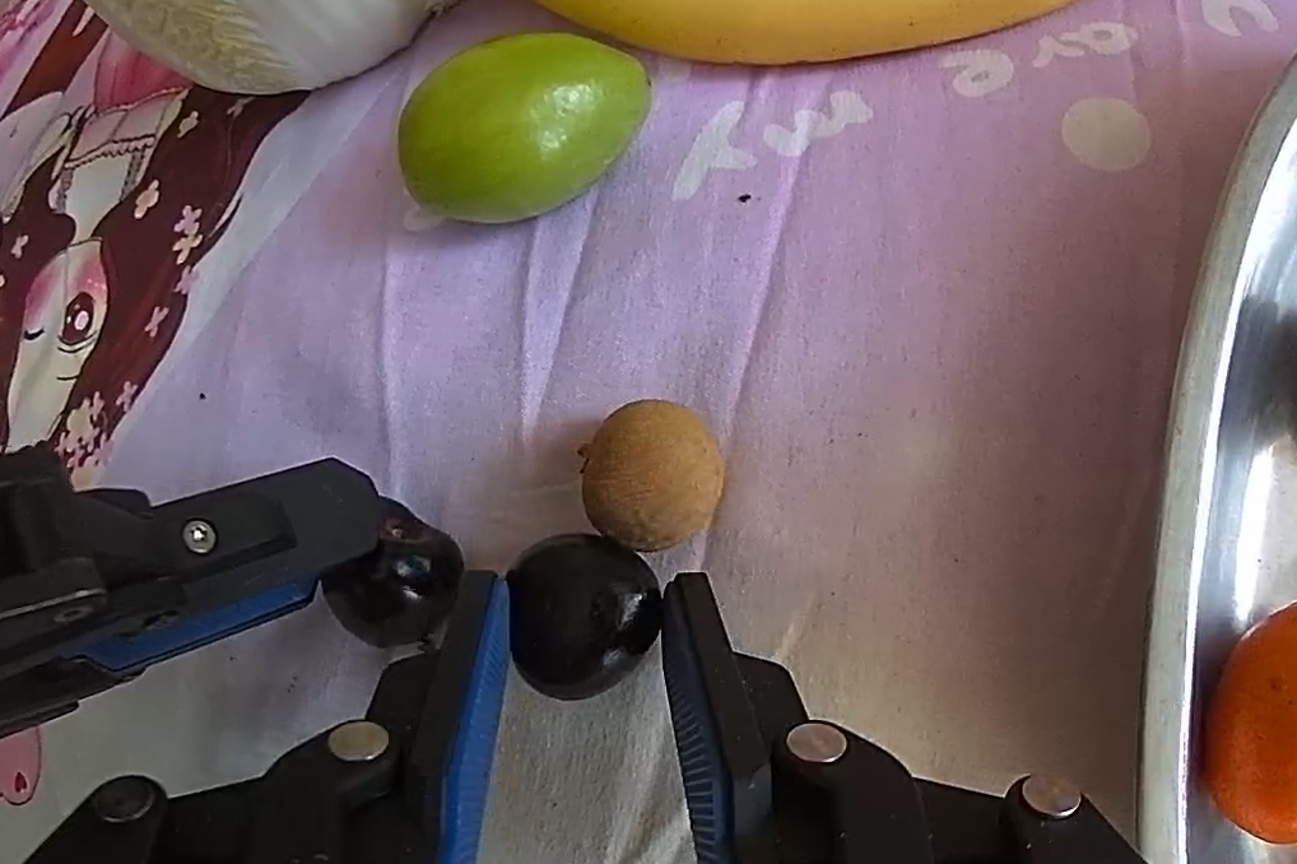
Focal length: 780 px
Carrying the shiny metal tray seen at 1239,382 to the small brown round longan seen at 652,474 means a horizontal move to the left in the frame.
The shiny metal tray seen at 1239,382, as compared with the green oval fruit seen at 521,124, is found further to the right in the image.
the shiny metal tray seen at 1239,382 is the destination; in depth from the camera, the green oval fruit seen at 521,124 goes closer
